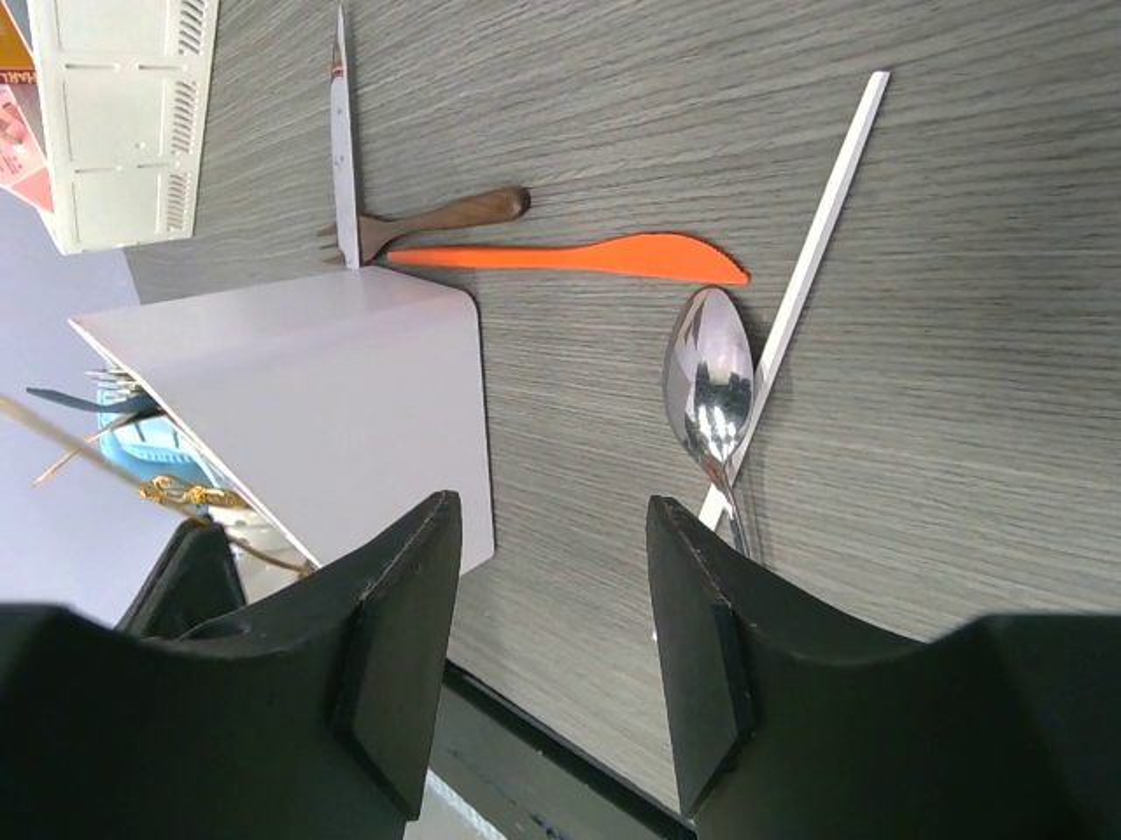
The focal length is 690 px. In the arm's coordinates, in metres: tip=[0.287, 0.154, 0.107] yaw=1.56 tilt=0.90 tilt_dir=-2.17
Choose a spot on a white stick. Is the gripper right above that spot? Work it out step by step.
White stick: pixel (843, 174)
Spot straight below the gripper: (765, 398)
Offset right in the picture ~ 0.012 m
Offset up in the picture ~ 0.064 m
Picture right, in the arm's axes = (cos(yaw), sin(yaw)) = (cos(1.56), sin(1.56)) = (0.011, 1.000)
Picture up, in the arm's axes = (-sin(yaw), cos(yaw)) = (-1.000, 0.011)
Move = offset right * picture right + offset up * picture up = 0.012 * (0.011, 1.000) + 0.064 * (-1.000, 0.011) = (-0.064, 0.013) m
Target = tip + move = (0.287, 0.154) + (-0.064, 0.013) = (0.223, 0.167) m
Distance to move = sqrt((-0.064)**2 + 0.013**2) = 0.065 m
Lined up (within 0.02 m)? 0.065 >= 0.02, so no
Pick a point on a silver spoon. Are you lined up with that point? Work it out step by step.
Silver spoon: pixel (710, 371)
Spot straight below the gripper: (765, 398)
Offset right in the picture ~ -0.017 m
Offset up in the picture ~ 0.005 m
Picture right, in the arm's axes = (cos(yaw), sin(yaw)) = (cos(1.56), sin(1.56)) = (0.011, 1.000)
Picture up, in the arm's axes = (-sin(yaw), cos(yaw)) = (-1.000, 0.011)
Move = offset right * picture right + offset up * picture up = -0.017 * (0.011, 1.000) + 0.005 * (-1.000, 0.011) = (-0.005, -0.017) m
Target = tip + move = (0.287, 0.154) + (-0.005, -0.017) = (0.282, 0.137) m
Distance to move = sqrt((-0.005)**2 + (-0.017)**2) = 0.018 m
Lined up (within 0.02 m)? 0.018 < 0.02, so yes
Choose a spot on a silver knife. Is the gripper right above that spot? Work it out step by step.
Silver knife: pixel (344, 170)
Spot straight below the gripper: (765, 398)
Offset right in the picture ~ -0.236 m
Offset up in the picture ~ 0.050 m
Picture right, in the arm's axes = (cos(yaw), sin(yaw)) = (cos(1.56), sin(1.56)) = (0.011, 1.000)
Picture up, in the arm's axes = (-sin(yaw), cos(yaw)) = (-1.000, 0.011)
Move = offset right * picture right + offset up * picture up = -0.236 * (0.011, 1.000) + 0.050 * (-1.000, 0.011) = (-0.053, -0.235) m
Target = tip + move = (0.287, 0.154) + (-0.053, -0.235) = (0.234, -0.081) m
Distance to move = sqrt((-0.053)**2 + (-0.235)**2) = 0.241 m
Lined up (within 0.02 m)? 0.241 >= 0.02, so no
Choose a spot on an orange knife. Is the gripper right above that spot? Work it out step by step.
Orange knife: pixel (683, 258)
Spot straight below the gripper: (765, 398)
Offset right in the picture ~ -0.034 m
Offset up in the picture ~ 0.036 m
Picture right, in the arm's axes = (cos(yaw), sin(yaw)) = (cos(1.56), sin(1.56)) = (0.011, 1.000)
Picture up, in the arm's axes = (-sin(yaw), cos(yaw)) = (-1.000, 0.011)
Move = offset right * picture right + offset up * picture up = -0.034 * (0.011, 1.000) + 0.036 * (-1.000, 0.011) = (-0.036, -0.034) m
Target = tip + move = (0.287, 0.154) + (-0.036, -0.034) = (0.251, 0.120) m
Distance to move = sqrt((-0.036)**2 + (-0.034)**2) = 0.050 m
Lined up (within 0.02 m)? 0.050 >= 0.02, so no
